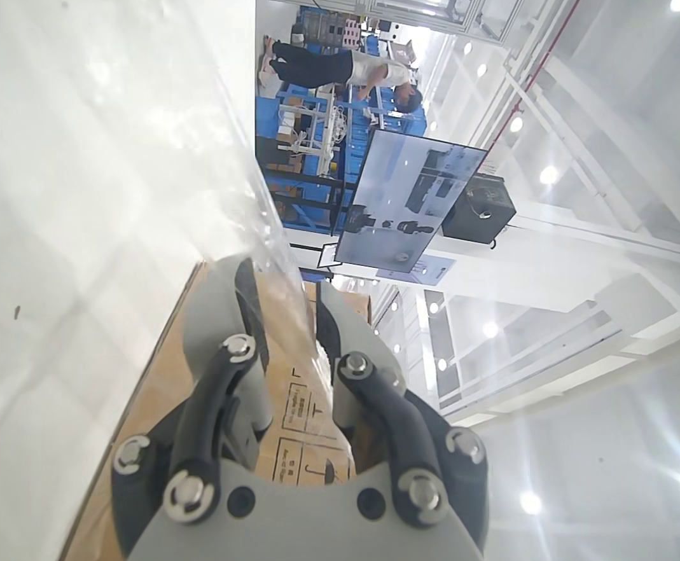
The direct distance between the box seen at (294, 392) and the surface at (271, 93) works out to 3.9 m.
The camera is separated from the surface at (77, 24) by 0.1 m.
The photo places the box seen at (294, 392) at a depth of 0.2 m.
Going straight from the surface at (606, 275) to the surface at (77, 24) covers 4.8 m.
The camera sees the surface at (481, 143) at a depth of 4.9 m.
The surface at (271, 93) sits 3.4 m from the camera.
